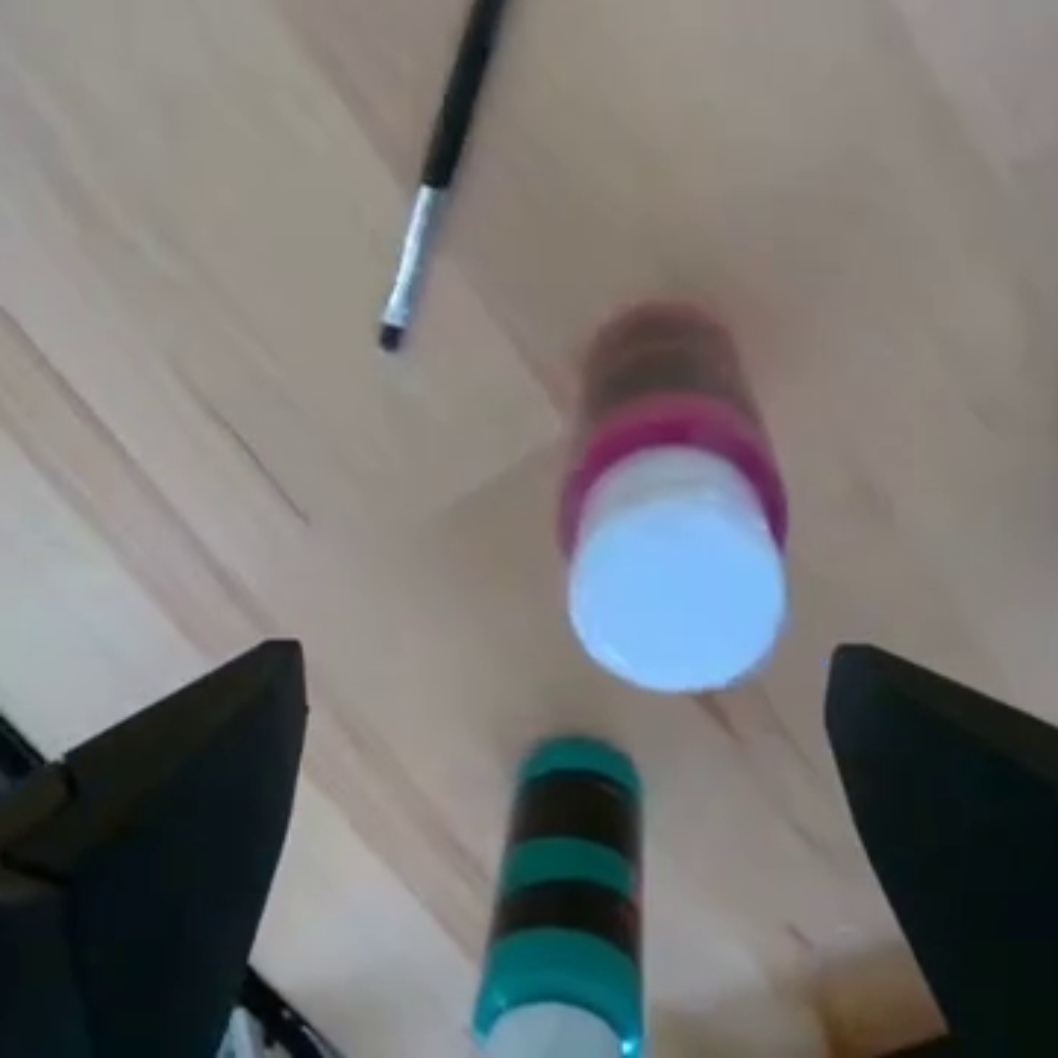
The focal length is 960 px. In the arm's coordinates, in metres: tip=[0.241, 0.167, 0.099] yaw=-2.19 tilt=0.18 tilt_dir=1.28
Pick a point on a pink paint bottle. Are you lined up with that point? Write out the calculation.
Pink paint bottle: pixel (677, 530)
Spot straight below the gripper: (586, 629)
Gap right in the image ≈ 0.010 m
Gap up in the image ≈ 0.013 m
Image right, in the arm's axes = (cos(yaw), sin(yaw)) = (cos(-2.19), sin(-2.19)) = (-0.580, -0.814)
Image up, in the arm's axes = (-sin(yaw), cos(yaw)) = (0.814, -0.580)
Move = gap right · image right + gap up · image up = 0.010 · (-0.580, -0.814) + 0.013 · (0.814, -0.580) = (0.005, -0.016) m
New position = tip + move = (0.241, 0.167) + (0.005, -0.016) = (0.246, 0.151) m
Distance to move = √(0.005² + (-0.016)²) = 0.017 m
Lined up (within 0.02 m)? 0.017 < 0.02, so yes
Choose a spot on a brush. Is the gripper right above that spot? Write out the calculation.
Brush: pixel (442, 163)
Spot straight below the gripper: (586, 629)
Gap right in the image ≈ -0.038 m
Gap up in the image ≈ 0.049 m
Image right, in the arm's axes = (cos(yaw), sin(yaw)) = (cos(-2.19), sin(-2.19)) = (-0.580, -0.814)
Image up, in the arm's axes = (-sin(yaw), cos(yaw)) = (0.814, -0.580)
Move = gap right · image right + gap up · image up = -0.038 · (-0.580, -0.814) + 0.049 · (0.814, -0.580) = (0.062, 0.003) m
New position = tip + move = (0.241, 0.167) + (0.062, 0.003) = (0.303, 0.170) m
Distance to move = √(0.062² + 0.003²) = 0.062 m
Lined up (within 0.02 m)? 0.062 ≥ 0.02, so no
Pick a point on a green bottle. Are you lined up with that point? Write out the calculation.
Green bottle: pixel (568, 880)
Spot straight below the gripper: (586, 629)
Gap right in the image ≈ -0.004 m
Gap up in the image ≈ -0.091 m
Image right, in the arm's axes = (cos(yaw), sin(yaw)) = (cos(-2.19), sin(-2.19)) = (-0.580, -0.814)
Image up, in the arm's axes = (-sin(yaw), cos(yaw)) = (0.814, -0.580)
Move = gap right · image right + gap up · image up = -0.004 · (-0.580, -0.814) + (-0.091) · (0.814, -0.580) = (-0.072, 0.056) m
New position = tip + move = (0.241, 0.167) + (-0.072, 0.056) = (0.169, 0.223) m
Distance to move = √((-0.072)² + 0.056²) = 0.091 m
Lined up (within 0.02 m)? 0.091 ≥ 0.02, so no
